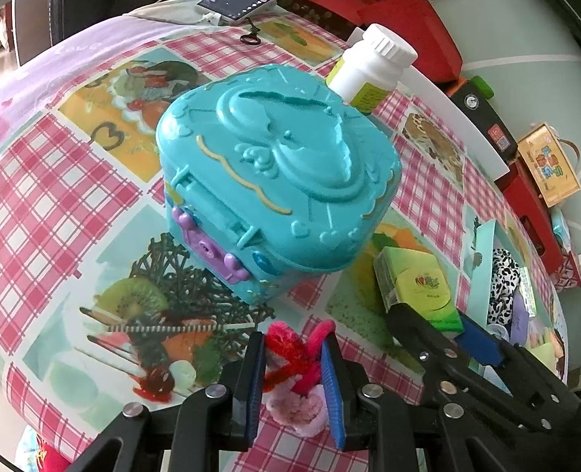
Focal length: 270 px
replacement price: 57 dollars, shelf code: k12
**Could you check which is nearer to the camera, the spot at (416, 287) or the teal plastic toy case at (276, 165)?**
It looks like the teal plastic toy case is nearer.

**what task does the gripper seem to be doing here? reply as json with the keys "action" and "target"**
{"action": "grasping", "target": "small pink and red object"}

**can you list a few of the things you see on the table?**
teal plastic case, white-capped bottle, green packet, pink and red object

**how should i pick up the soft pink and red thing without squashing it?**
pinch it gently with light force

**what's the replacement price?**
57 dollars

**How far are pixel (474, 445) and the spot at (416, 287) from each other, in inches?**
Around 4.7 inches.

